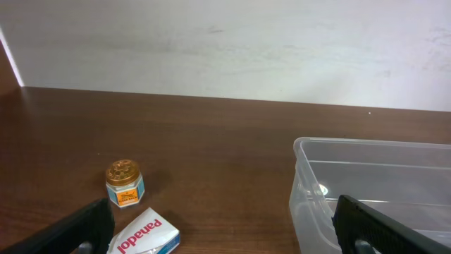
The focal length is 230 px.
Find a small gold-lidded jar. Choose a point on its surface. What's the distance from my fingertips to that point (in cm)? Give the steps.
Where the fingertips would meet: at (224, 208), depth ≈ 9.5 cm
Small gold-lidded jar: at (124, 176), depth ≈ 27.3 cm
Forward = object depth - fingertip depth = 27.3 - 9.5 = 17.8 cm
Right of the fingertips ≈ -12.1 cm
Down from the fingertips ≈ 2.5 cm
Straight-line distance = √(forward² + right² + down²) = √(17.8² + (-12.1)² + 2.5²) = 21.7 cm
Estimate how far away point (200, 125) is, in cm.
49.1
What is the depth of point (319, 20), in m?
0.54
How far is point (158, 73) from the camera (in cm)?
60.2
